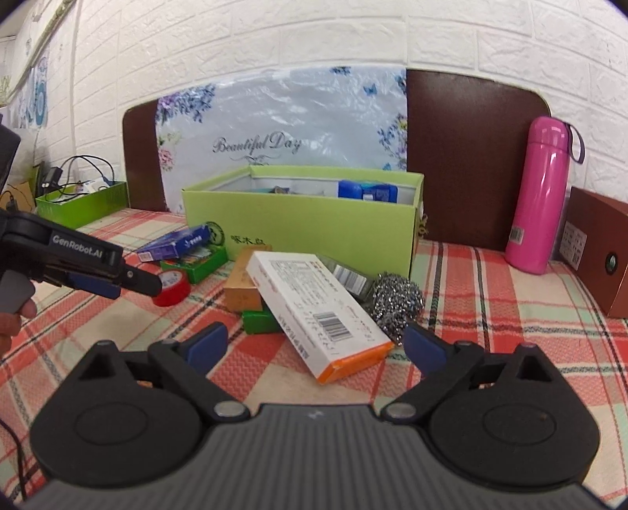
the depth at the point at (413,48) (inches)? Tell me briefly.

About 12.7 inches.

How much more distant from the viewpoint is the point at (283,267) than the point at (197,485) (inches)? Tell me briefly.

I'd say 7.5 inches.

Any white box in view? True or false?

true

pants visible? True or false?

false

